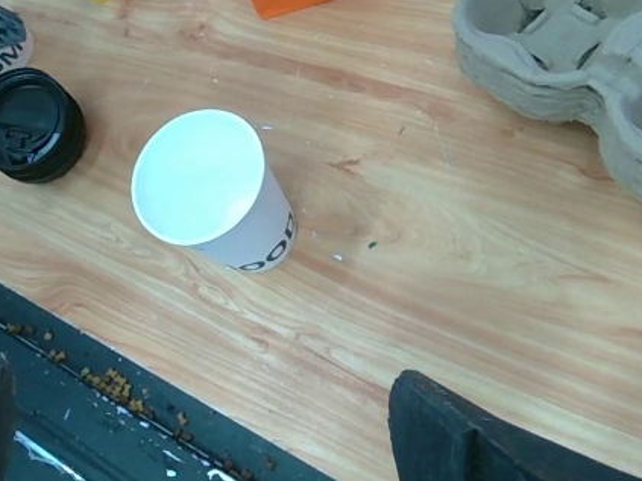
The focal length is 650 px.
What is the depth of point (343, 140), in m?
0.485
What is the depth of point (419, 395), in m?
0.122
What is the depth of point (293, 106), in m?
0.509
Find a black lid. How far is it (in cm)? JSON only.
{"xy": [25, 116], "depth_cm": 56.6}
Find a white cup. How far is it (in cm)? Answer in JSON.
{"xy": [211, 207], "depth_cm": 38.9}
